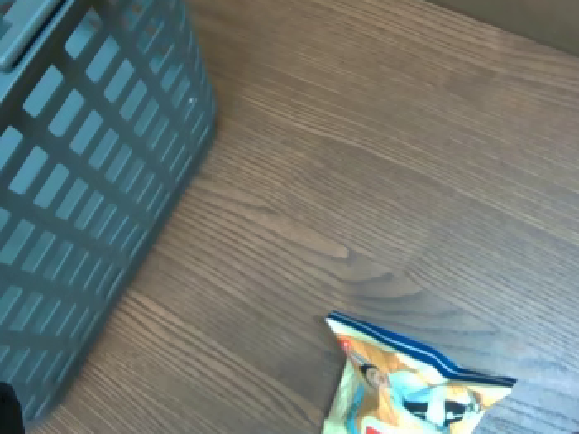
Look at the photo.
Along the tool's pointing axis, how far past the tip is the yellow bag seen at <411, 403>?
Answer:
7.4 inches forward.
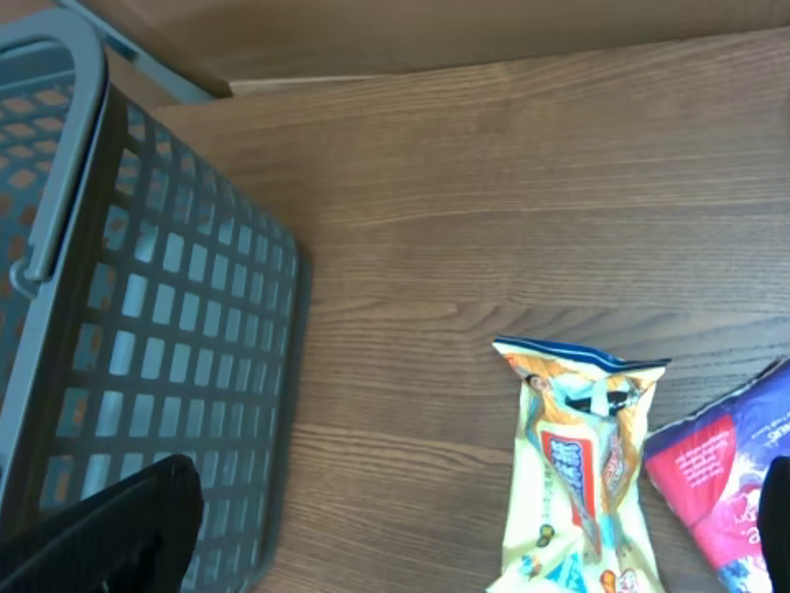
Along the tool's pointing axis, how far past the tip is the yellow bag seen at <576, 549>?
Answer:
7.7 inches forward.
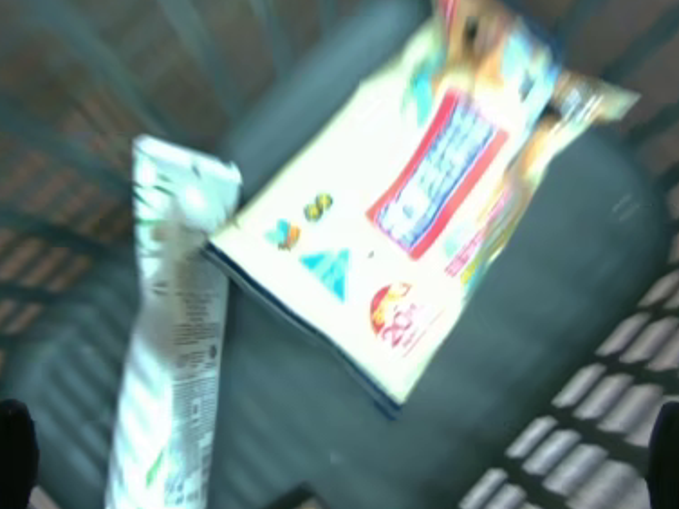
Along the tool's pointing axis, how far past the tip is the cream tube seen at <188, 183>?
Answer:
8.1 inches forward.
